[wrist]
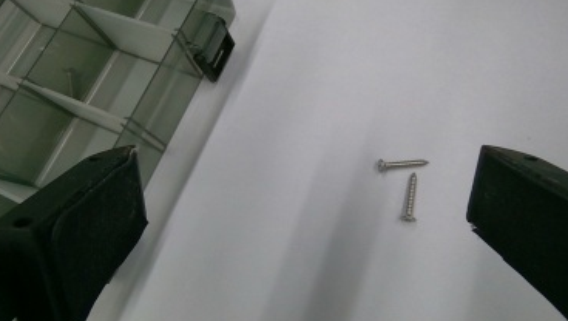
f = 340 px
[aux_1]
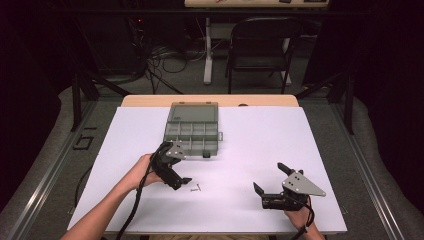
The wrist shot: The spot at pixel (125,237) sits 80 mm from the camera.
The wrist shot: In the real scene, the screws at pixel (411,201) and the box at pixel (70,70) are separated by 192 mm, point to point.
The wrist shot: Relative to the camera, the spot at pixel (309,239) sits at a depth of 162 mm.
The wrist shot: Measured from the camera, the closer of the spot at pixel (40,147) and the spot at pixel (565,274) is the spot at pixel (565,274).
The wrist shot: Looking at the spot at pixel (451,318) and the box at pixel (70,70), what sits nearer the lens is the spot at pixel (451,318).
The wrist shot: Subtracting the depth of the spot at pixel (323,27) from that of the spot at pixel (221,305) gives -38 mm.
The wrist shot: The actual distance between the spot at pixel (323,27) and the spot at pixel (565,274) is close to 168 mm.
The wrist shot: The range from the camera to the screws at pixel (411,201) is 162 mm.
